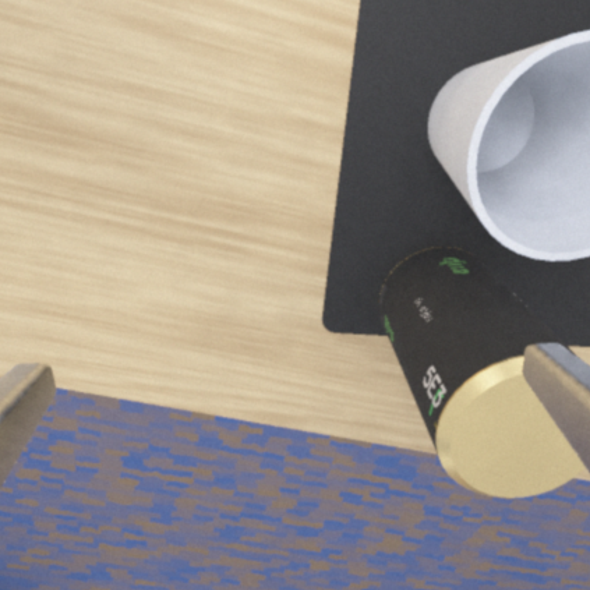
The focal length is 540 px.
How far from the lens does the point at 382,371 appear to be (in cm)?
33.1

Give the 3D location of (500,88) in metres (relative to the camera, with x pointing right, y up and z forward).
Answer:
(0.068, 0.068, 0.175)

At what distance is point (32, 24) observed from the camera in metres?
0.243

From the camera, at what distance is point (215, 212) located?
28.4 cm

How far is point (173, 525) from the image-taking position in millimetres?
1491

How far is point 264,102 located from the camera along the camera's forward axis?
0.858 ft

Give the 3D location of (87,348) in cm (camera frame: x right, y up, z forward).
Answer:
(-12.2, -3.1, 31.4)

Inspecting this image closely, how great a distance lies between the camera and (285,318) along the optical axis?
1.024 feet

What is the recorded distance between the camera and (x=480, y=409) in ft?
0.633

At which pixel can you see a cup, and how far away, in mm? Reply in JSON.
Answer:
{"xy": [564, 141], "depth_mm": 245}

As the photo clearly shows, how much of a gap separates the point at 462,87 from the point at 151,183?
0.157 metres

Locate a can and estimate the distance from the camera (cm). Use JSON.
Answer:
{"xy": [474, 373], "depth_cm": 19.3}

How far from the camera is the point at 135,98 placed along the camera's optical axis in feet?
0.847
